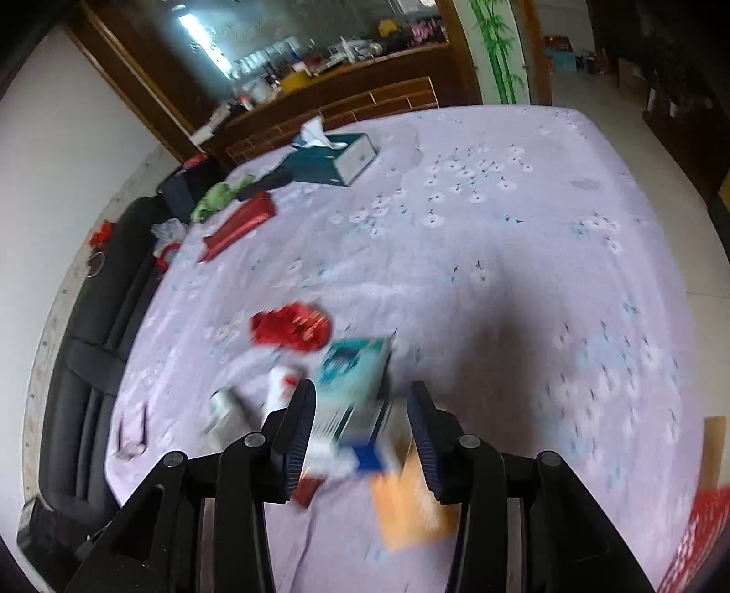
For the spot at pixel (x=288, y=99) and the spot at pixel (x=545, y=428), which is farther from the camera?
the spot at pixel (x=288, y=99)
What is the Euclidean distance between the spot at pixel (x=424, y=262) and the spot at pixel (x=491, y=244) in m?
about 0.072m
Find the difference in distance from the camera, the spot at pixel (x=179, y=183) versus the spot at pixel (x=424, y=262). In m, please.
about 0.739m
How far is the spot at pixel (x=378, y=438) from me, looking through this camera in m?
about 0.149m
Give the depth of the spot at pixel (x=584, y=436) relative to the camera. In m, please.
about 0.143m
